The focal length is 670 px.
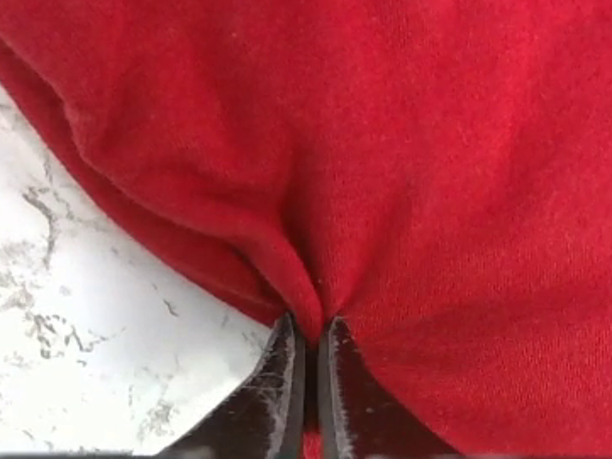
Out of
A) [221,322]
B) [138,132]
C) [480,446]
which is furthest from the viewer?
[480,446]

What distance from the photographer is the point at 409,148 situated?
0.469ft

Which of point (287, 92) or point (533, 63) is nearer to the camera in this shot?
point (287, 92)

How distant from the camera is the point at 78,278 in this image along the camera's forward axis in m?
0.127

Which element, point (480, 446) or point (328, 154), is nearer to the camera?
point (328, 154)

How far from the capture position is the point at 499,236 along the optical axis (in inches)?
6.24

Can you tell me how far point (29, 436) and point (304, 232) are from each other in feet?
0.217

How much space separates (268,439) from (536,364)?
10.7 centimetres

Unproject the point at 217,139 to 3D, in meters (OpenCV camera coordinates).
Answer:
(-0.017, -0.017, 0.128)

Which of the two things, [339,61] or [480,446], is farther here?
[480,446]

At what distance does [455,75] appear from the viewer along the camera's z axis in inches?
5.75

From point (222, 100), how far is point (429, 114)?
0.150ft

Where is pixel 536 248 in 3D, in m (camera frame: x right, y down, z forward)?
(0.057, 0.005, 0.161)

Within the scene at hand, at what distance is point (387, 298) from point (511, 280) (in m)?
0.034

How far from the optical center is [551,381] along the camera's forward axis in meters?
0.170

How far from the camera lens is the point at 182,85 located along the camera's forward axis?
12.4 centimetres

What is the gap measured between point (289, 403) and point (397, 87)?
7.4 centimetres

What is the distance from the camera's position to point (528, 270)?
0.162 meters

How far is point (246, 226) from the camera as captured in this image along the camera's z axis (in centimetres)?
13.1

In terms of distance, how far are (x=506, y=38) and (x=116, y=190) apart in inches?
3.64

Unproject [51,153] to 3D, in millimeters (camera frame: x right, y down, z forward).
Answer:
(-46, -14, 122)

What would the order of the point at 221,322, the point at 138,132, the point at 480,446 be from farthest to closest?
1. the point at 480,446
2. the point at 221,322
3. the point at 138,132

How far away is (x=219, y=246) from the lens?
136 millimetres
